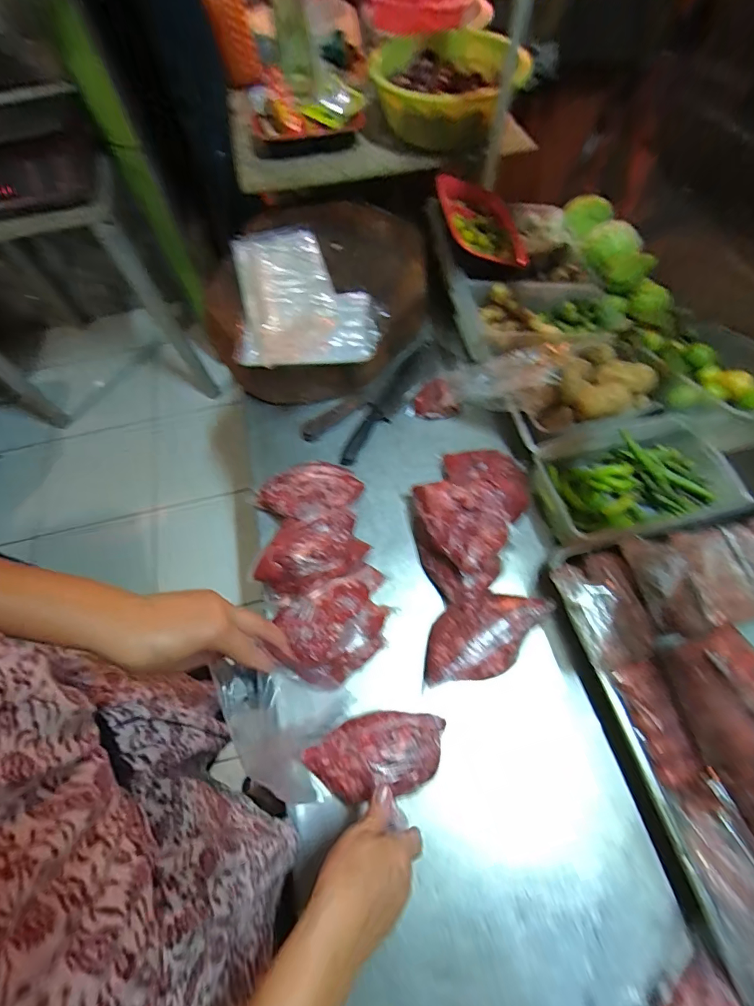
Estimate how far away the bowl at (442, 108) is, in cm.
82.7
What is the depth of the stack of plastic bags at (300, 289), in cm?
74.0
